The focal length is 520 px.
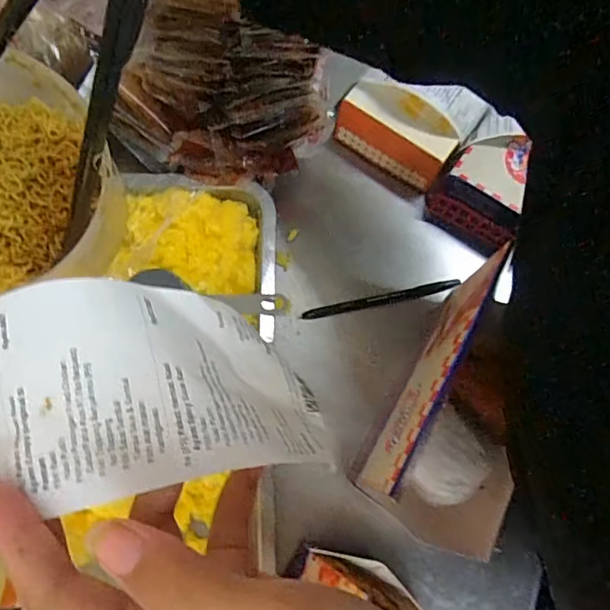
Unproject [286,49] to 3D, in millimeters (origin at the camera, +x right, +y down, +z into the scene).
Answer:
(-18, -238, 485)

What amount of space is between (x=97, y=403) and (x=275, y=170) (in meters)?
0.34

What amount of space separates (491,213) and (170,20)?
346mm

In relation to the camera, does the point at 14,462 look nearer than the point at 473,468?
Yes

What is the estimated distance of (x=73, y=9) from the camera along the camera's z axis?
548mm

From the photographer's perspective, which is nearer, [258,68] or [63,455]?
[63,455]

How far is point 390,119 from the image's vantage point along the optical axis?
0.48 metres

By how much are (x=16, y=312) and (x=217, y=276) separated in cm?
28.2

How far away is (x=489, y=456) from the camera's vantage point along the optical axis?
1.366 feet

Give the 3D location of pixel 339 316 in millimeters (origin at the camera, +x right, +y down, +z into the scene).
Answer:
(31, 11, 483)

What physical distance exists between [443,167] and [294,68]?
16.7cm

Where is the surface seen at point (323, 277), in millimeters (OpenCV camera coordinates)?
(16, -26, 493)

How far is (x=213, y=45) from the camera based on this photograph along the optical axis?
1.571 feet

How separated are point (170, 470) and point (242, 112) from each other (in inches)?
14.84

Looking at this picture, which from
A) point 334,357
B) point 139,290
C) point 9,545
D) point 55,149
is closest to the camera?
point 9,545

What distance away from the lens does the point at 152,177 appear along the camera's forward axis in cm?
45.7

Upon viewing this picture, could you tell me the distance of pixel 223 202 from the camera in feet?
1.56

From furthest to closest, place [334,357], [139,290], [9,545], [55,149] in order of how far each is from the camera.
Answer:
[334,357], [55,149], [139,290], [9,545]

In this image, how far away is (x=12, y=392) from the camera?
0.549ft

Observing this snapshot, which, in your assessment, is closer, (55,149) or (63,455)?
(63,455)

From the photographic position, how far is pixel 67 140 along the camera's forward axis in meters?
0.40

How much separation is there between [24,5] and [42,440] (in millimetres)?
264

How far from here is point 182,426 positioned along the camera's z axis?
0.559 feet
